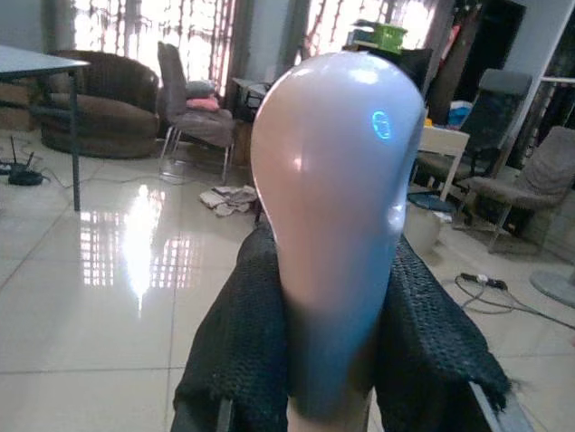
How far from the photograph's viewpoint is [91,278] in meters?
1.186

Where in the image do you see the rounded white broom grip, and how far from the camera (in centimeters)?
[337, 207], 5.9 centimeters

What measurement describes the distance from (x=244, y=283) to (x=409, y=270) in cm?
3.2

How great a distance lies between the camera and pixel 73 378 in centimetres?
85.3

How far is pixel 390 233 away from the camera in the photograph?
0.061 m

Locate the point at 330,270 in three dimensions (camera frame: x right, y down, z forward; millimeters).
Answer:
(7, 9, 60)

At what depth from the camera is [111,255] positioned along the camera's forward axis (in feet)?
4.354

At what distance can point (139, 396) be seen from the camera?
0.843 m

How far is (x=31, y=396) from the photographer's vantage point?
799 millimetres

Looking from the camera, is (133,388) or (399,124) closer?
(399,124)

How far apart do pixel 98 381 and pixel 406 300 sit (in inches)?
38.81

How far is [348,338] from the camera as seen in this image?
6.6 centimetres

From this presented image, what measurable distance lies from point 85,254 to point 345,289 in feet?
4.728

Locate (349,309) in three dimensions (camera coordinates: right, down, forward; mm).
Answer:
(11, 16, 63)

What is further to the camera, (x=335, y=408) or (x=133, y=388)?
(x=133, y=388)

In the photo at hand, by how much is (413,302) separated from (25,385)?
1.028 metres

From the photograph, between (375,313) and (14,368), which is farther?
(14,368)

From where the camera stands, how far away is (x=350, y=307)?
6.3 cm
